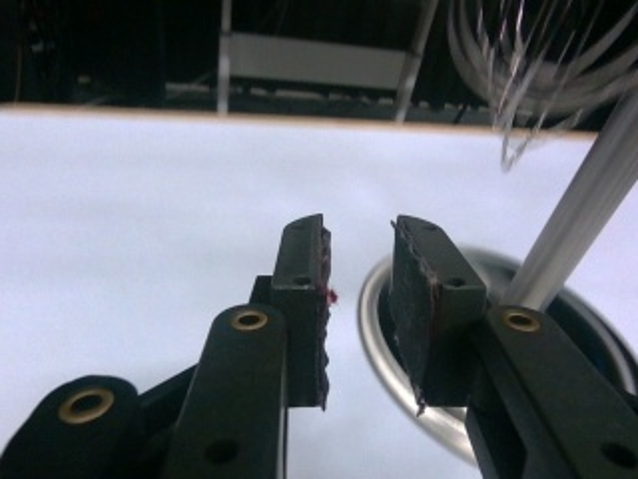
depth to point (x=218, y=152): 32 cm
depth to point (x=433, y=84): 205 cm
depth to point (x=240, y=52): 153 cm
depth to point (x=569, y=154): 45 cm
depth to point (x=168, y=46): 182 cm
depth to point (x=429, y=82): 204 cm
